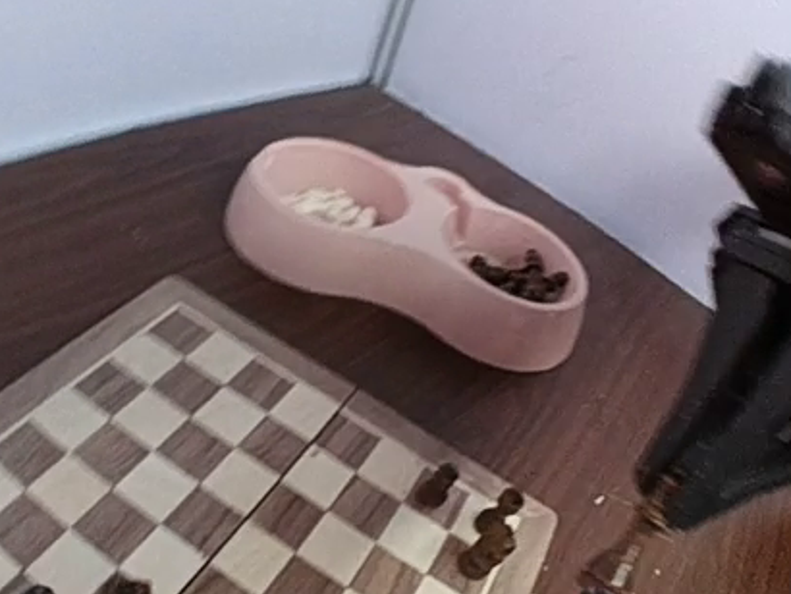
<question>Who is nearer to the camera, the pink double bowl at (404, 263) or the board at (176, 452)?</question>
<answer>the board</answer>
